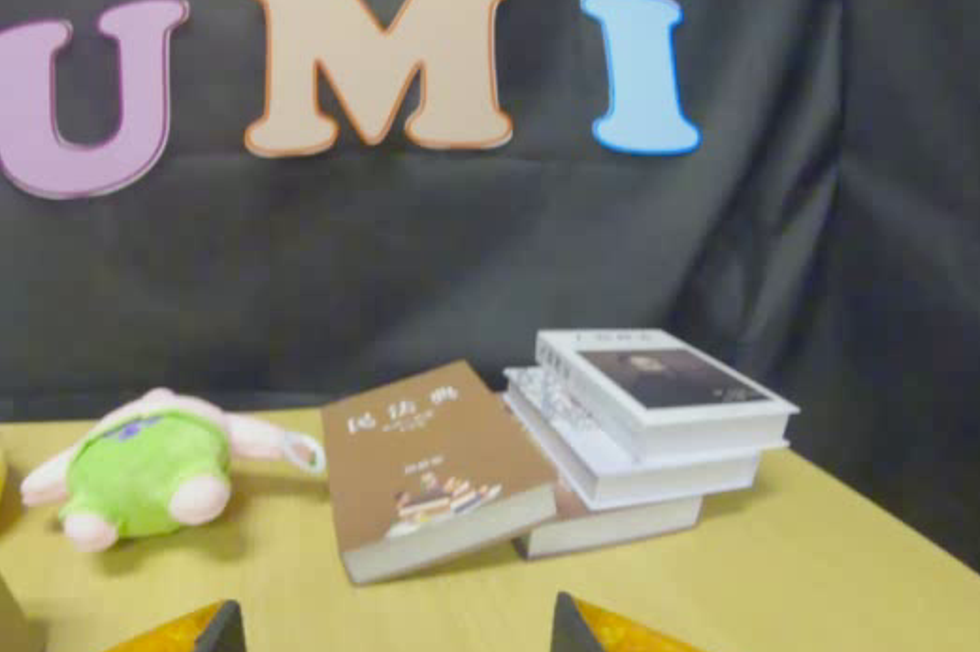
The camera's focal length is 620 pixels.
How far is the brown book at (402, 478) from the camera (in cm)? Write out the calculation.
True span ≈ 17.7 cm
Edges: (331, 503), (533, 434)
Apparent span = √((533 − 331)² + (503 − 434)²) = 213 px
Depth = focal length × true span / apparent span = 620 × 17.7 / 213 = 51.5 cm
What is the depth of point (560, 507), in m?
0.47
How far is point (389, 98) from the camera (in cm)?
76.3
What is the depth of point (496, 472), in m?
0.46
